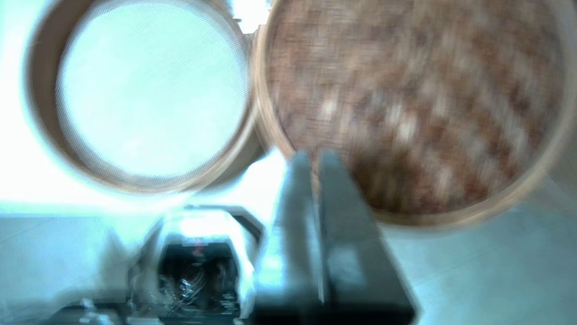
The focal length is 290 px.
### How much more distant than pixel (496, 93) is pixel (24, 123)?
21 centimetres

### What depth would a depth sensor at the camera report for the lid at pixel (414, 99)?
23 centimetres

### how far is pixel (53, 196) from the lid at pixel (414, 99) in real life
51 centimetres

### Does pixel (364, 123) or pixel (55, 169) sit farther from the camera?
pixel (55, 169)

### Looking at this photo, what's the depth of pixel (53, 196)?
44 centimetres

